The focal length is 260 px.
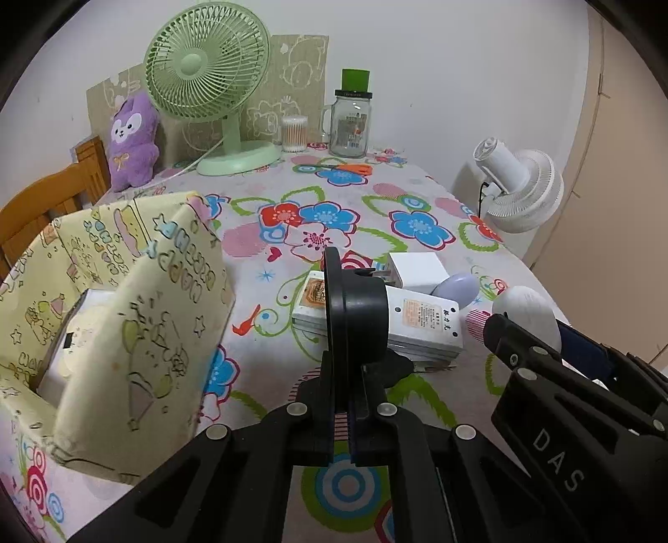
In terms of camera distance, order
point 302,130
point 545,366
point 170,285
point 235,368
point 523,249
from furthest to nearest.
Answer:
point 523,249 → point 302,130 → point 235,368 → point 170,285 → point 545,366

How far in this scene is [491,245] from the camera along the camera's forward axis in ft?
0.922

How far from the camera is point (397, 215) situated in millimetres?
304

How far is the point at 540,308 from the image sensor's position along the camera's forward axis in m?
0.112

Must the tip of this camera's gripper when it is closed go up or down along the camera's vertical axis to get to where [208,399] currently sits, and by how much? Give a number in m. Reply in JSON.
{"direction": "down", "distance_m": 0.034}

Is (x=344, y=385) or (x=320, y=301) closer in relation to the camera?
(x=344, y=385)

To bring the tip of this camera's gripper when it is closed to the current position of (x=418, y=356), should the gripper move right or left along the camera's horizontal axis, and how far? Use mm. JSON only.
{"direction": "right", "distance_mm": 58}

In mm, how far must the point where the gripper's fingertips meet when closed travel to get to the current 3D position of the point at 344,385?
40

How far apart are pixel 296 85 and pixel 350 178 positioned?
0.304 m

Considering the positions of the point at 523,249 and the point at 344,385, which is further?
the point at 523,249

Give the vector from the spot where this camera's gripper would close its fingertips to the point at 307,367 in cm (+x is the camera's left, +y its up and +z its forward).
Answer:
(1.8, -1.5, 3.2)

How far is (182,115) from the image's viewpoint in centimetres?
27.8

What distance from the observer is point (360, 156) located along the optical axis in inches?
18.12

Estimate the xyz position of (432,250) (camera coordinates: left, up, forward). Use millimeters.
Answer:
(-103, 45, 259)

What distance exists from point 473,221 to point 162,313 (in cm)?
37.2

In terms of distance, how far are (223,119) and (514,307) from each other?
51.0 centimetres

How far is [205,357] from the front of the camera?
0.459 ft

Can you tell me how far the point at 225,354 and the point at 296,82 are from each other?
0.570m

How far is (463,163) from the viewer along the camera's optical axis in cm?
66.5

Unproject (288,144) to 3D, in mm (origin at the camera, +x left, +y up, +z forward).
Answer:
(100, 309, 467)

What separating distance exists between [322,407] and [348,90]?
1.626ft

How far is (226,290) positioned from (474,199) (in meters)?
0.894

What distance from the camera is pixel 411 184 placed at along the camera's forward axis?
0.385 m

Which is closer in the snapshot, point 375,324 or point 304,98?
point 375,324

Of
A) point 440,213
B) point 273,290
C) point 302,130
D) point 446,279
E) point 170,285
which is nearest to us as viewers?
point 170,285

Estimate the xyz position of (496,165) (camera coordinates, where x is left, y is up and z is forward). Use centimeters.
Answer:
(-41.2, 32.6, 50.9)

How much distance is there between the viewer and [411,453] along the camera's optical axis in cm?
5.5
